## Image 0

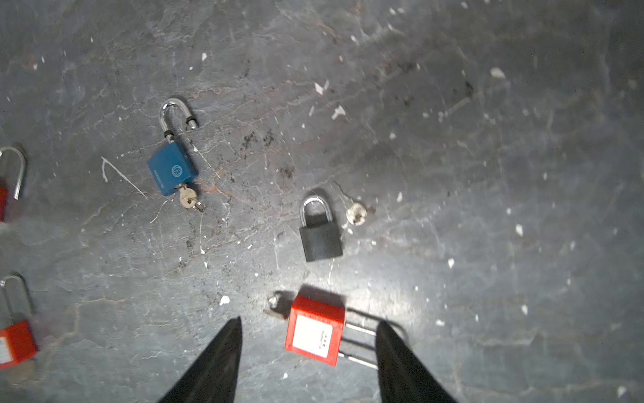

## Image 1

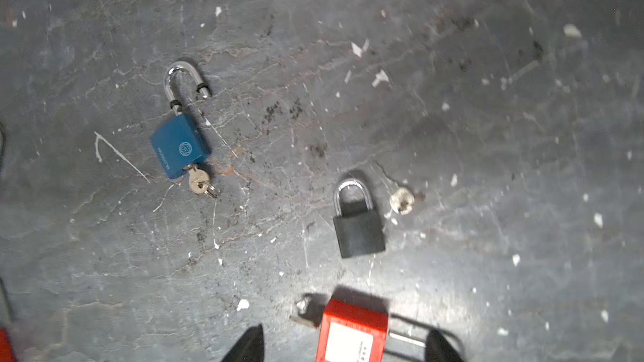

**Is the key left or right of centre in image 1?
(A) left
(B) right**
A

